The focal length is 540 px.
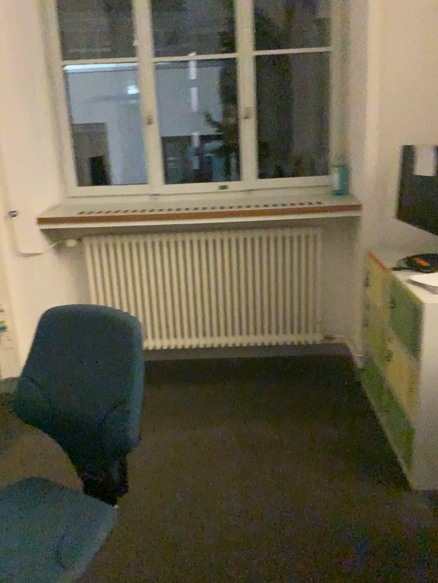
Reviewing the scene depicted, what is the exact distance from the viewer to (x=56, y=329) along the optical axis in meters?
1.55

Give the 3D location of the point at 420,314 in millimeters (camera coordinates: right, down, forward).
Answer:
(756, 85, 2021)

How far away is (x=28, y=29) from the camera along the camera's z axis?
300cm

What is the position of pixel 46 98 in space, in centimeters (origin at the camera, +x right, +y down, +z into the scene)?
(-102, -115, 319)

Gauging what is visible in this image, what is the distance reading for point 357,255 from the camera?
3.02 meters

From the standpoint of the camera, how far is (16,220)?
2.99 metres

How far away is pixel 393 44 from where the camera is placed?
8.66ft

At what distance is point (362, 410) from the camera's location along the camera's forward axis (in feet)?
9.18

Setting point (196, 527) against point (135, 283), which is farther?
point (135, 283)

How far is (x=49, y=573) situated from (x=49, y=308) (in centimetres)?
69

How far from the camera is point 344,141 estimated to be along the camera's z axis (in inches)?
119

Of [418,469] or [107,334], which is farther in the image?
[418,469]

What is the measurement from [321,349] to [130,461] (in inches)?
56.9

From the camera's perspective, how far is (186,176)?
10.9 ft

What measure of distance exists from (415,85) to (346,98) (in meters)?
0.35

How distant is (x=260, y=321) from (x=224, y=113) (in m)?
1.30

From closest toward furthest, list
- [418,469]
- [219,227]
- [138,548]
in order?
[138,548], [418,469], [219,227]

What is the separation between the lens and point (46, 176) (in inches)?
128

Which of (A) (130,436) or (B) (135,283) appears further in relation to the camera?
(B) (135,283)

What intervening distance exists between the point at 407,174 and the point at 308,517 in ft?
5.31

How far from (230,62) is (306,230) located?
3.58ft

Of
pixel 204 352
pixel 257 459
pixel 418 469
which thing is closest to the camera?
pixel 418 469

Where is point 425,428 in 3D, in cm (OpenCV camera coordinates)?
(83, 55, 217)
